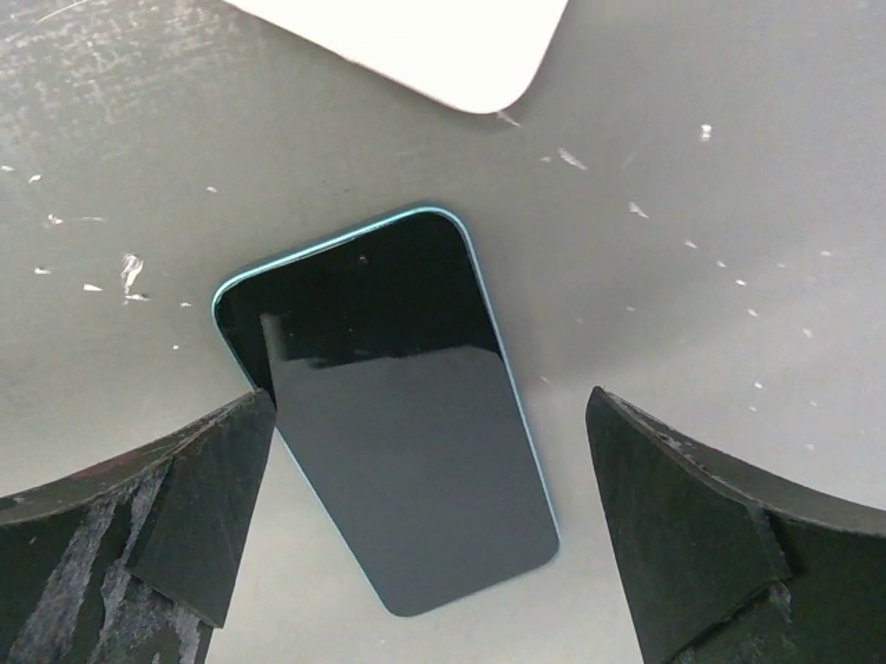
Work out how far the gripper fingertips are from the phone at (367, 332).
around 2.7 centimeters
